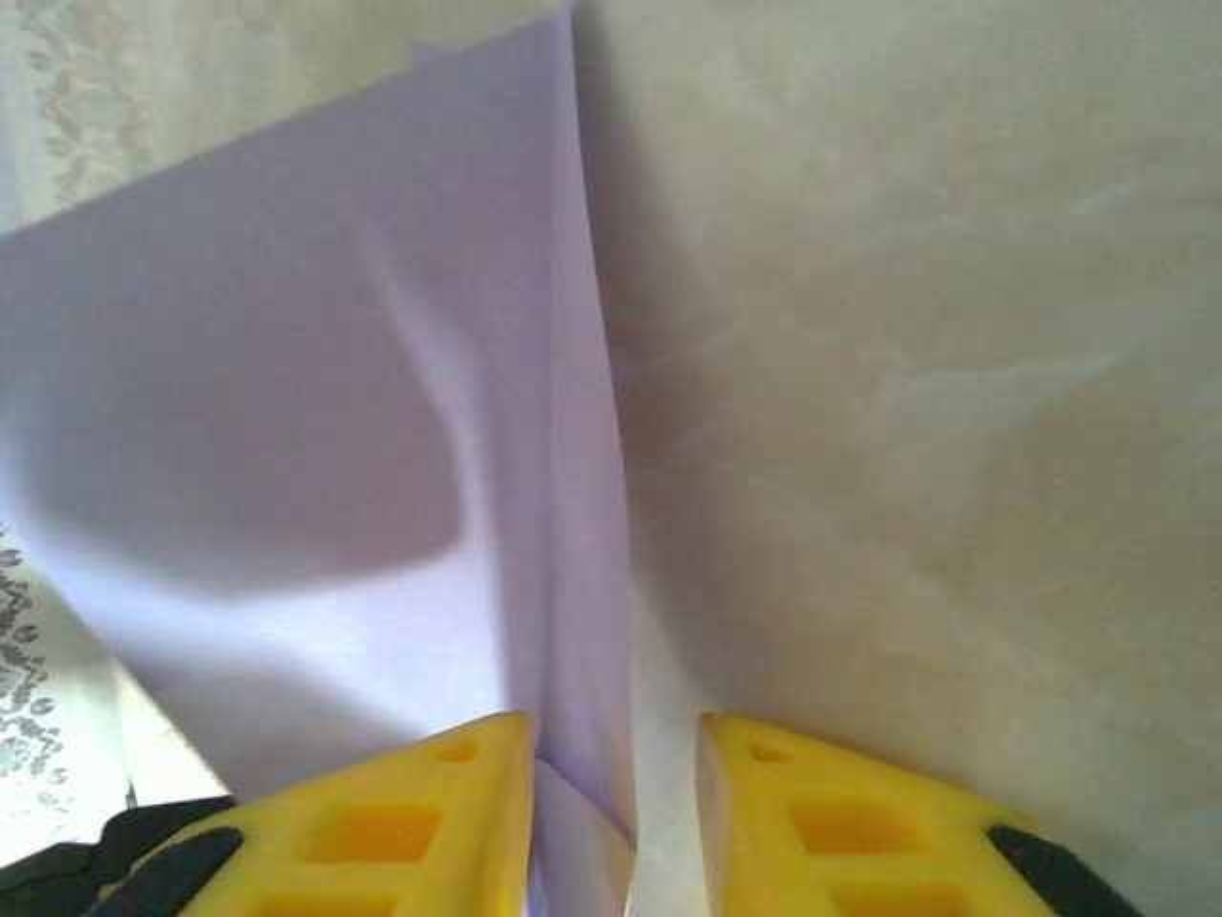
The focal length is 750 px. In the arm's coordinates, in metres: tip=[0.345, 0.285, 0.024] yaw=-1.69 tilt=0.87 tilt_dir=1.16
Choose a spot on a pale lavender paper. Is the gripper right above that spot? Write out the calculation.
Pale lavender paper: at (312, 469)
Where the gripper would land: (653, 730)
Gap right in the image ≈ -0.063 m
Gap up in the image ≈ 0.027 m
Image right, in the arm's axes = (cos(yaw), sin(yaw)) = (cos(-1.69), sin(-1.69)) = (-0.119, -0.993)
Image up, in the arm's axes = (-sin(yaw), cos(yaw)) = (0.993, -0.119)
Move = gap right × image right + gap up × image up = -0.063 × (-0.119, -0.993) + 0.027 × (0.993, -0.119) = (0.034, 0.059) m
New position = tip + move = (0.345, 0.285) + (0.034, 0.059) = (0.379, 0.344) m
Distance to move = √(0.034² + 0.059²) = 0.068 m
Lined up (within 0.02 m)? 0.068 ≥ 0.02, so no
